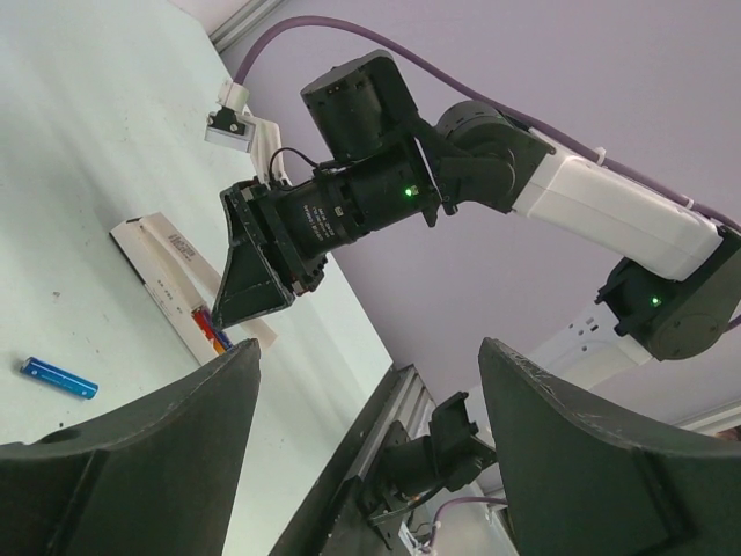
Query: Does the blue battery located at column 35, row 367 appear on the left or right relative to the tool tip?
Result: Pretty sure it's left.
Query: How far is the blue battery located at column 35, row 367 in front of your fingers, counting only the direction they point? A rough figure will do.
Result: Roughly 5 centimetres.
